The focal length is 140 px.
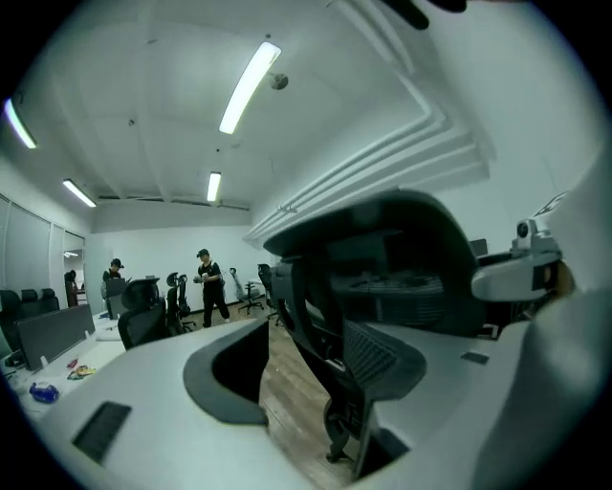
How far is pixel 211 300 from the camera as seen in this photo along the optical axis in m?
2.42

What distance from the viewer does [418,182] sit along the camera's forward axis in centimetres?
125.2

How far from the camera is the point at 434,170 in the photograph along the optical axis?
1.10 m

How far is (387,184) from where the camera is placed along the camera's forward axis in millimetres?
1523

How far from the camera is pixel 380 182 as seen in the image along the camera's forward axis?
1593 mm

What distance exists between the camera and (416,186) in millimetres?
1275

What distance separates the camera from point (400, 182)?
1.40 meters
